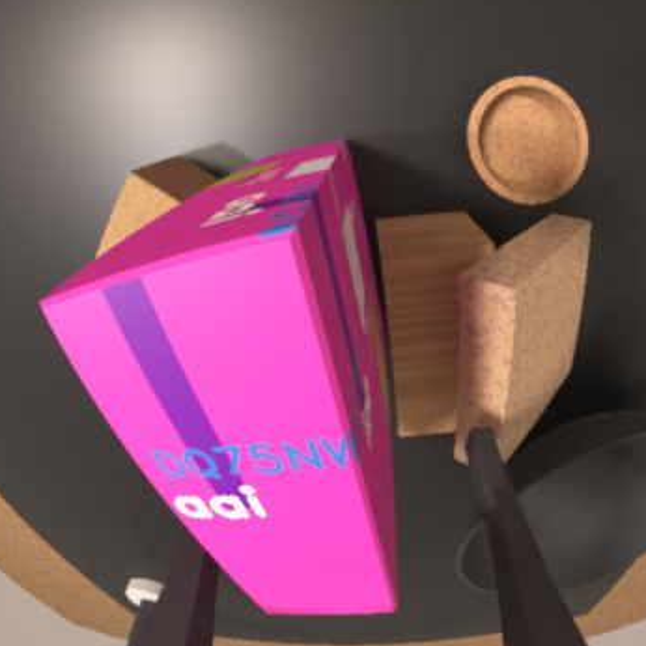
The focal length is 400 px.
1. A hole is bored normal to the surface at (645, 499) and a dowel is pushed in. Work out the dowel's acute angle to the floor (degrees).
38°
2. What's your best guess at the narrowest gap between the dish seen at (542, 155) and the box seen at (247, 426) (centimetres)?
4.5 cm
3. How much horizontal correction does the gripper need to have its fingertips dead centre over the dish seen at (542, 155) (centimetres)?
11.3 cm
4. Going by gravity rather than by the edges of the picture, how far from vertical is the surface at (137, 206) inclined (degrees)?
90°
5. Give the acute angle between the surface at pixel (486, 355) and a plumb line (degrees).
46°
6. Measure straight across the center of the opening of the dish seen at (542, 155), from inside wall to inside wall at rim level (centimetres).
4.4 cm
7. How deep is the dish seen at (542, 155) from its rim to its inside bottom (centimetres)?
1.4 cm
